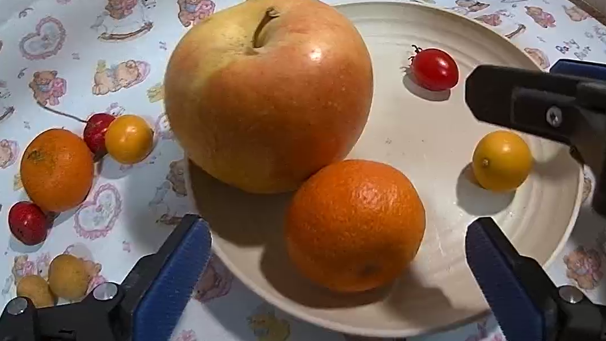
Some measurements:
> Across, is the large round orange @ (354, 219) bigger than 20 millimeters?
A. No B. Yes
B
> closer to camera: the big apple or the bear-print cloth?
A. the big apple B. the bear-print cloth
A
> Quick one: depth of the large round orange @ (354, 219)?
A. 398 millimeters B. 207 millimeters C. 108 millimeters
C
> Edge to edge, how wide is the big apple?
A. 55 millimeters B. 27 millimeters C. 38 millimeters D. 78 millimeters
D
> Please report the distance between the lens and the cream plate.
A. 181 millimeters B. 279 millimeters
A
